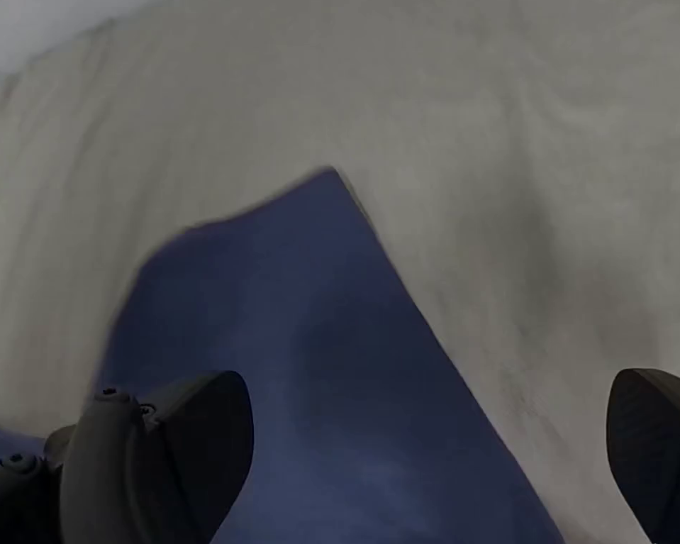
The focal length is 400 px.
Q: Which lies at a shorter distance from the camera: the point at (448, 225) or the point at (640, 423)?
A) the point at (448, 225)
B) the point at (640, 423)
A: B
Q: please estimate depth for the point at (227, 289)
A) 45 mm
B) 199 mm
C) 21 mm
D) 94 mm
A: B
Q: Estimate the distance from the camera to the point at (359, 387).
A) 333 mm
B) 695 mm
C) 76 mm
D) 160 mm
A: D
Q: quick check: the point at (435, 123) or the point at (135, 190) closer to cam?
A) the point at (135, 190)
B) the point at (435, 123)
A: B
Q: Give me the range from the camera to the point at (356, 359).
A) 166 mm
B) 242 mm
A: A
